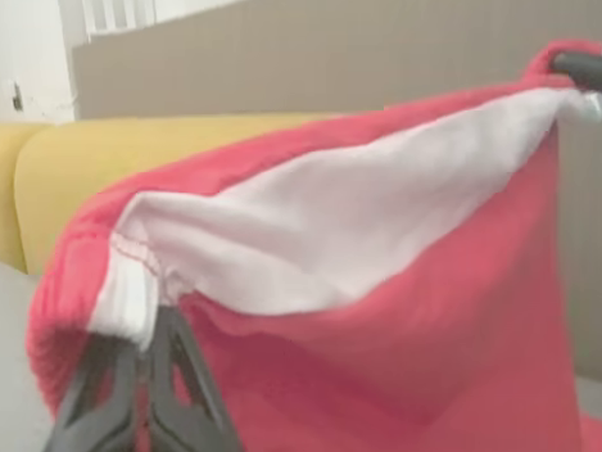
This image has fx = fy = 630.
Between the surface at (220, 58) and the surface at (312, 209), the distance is 1.3 meters.
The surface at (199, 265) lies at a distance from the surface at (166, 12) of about 2.0 meters.
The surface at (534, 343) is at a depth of 0.2 meters.
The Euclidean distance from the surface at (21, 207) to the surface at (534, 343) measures 1.5 meters.
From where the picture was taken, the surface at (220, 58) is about 1.3 meters away.
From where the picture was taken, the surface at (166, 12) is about 1.9 meters away.
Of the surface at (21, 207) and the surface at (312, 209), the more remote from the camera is the surface at (21, 207).
